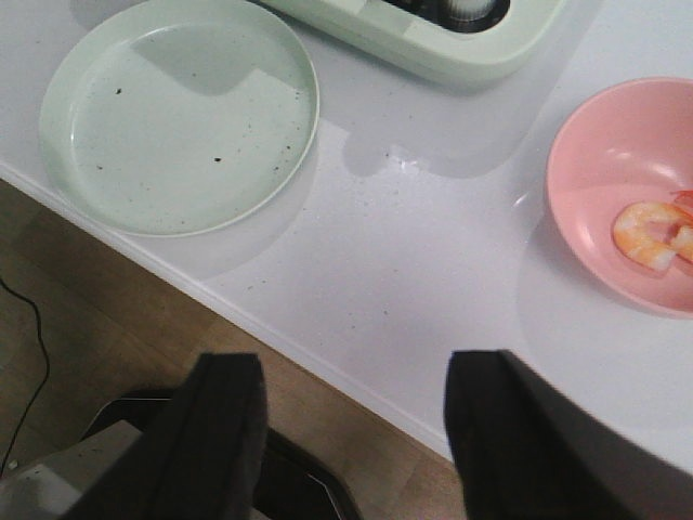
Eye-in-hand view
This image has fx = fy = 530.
Relative to the camera, the spot at pixel (211, 21) sits at a depth of 39 centimeters.
In this image, the spot at pixel (213, 57) is behind the spot at pixel (462, 441) by roughly 28 centimeters.
The distance from the camera to the spot at pixel (491, 309) is 32 centimeters.
